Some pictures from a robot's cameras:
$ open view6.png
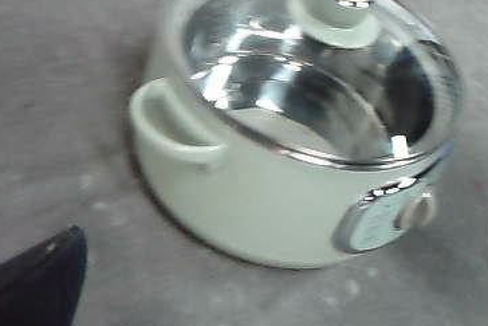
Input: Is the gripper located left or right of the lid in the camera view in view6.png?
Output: left
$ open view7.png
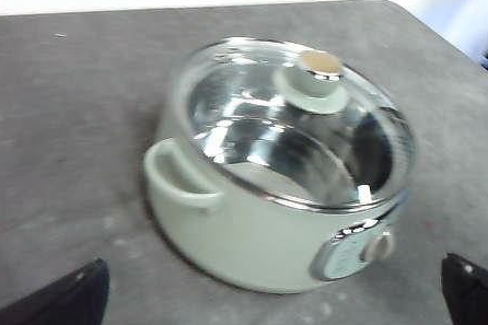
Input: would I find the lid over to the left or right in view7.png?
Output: right
